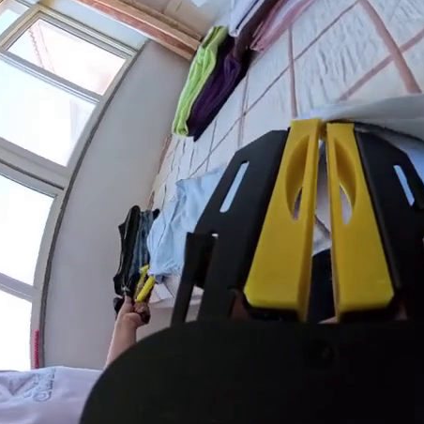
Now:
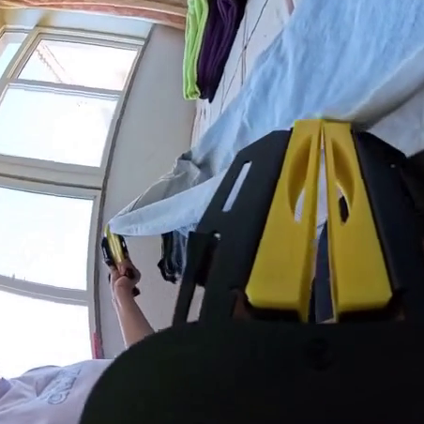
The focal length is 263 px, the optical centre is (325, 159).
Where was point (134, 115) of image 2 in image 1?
[111, 124]
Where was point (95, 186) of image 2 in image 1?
[59, 184]
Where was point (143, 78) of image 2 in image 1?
[127, 90]
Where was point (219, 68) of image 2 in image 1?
[210, 114]
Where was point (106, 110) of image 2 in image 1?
[82, 111]
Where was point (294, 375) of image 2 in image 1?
on the gripper
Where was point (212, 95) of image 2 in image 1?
[198, 134]
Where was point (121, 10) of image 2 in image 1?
[121, 16]
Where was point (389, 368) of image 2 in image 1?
on the gripper
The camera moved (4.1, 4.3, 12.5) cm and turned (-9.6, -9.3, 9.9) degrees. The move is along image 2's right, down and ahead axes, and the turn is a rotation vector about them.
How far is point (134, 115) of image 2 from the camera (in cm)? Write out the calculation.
In image 1: (111, 124)
Lens distortion: too large to triangulate
Depth ~ 151.7 cm
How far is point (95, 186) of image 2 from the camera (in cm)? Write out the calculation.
In image 1: (59, 184)
Lens distortion: too large to triangulate
Depth ~ 130.8 cm
